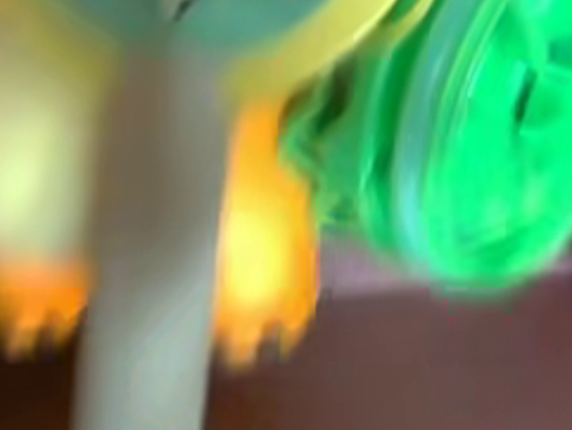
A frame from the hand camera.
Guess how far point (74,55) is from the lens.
Close to 86 mm.
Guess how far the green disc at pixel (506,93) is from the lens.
Close to 101 mm.
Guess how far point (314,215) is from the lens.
Close to 108 mm.
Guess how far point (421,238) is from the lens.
Close to 105 mm.
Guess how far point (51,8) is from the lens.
Close to 84 mm.
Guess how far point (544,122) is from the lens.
Close to 106 mm.
